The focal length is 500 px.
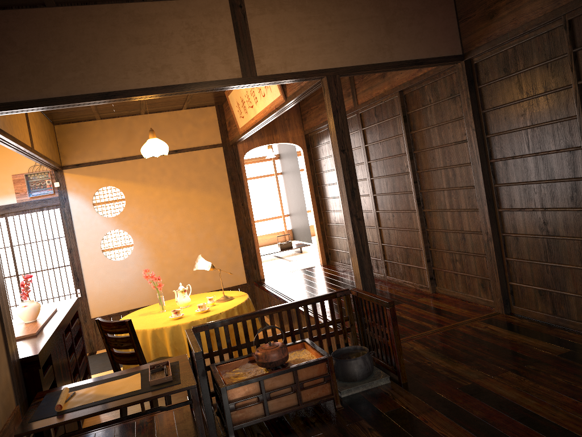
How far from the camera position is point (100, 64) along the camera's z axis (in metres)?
3.12

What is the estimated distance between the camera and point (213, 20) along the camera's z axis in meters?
3.34

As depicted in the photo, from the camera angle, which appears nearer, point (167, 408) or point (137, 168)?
point (167, 408)

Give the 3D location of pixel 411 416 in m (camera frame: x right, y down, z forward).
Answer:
(0.62, 1.10, 2.60)

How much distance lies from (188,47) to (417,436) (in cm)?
263

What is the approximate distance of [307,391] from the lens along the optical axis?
2.81 meters

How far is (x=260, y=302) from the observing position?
23.4ft

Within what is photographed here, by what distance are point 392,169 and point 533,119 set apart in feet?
6.47

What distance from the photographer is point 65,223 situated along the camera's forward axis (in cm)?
662

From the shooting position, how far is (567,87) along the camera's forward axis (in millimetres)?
3110

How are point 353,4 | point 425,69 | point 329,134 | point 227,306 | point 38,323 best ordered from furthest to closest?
point 329,134, point 227,306, point 425,69, point 38,323, point 353,4

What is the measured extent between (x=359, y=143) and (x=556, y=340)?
128 inches

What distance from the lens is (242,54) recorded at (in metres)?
3.38

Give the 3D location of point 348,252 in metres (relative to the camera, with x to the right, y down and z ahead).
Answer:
(0.79, 0.66, 6.92)

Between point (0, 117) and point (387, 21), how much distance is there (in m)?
2.95

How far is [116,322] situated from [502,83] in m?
3.33

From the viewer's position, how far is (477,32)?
3.70 meters

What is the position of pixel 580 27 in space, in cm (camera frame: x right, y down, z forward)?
(168, -103, 292)

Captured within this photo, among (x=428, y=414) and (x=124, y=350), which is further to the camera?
(x=124, y=350)

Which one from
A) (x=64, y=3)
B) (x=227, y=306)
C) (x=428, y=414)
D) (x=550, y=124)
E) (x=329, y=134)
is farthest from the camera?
(x=329, y=134)

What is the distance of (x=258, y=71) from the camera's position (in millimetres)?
3419

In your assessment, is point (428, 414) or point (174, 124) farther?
point (174, 124)

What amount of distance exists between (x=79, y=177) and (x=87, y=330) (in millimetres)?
2029
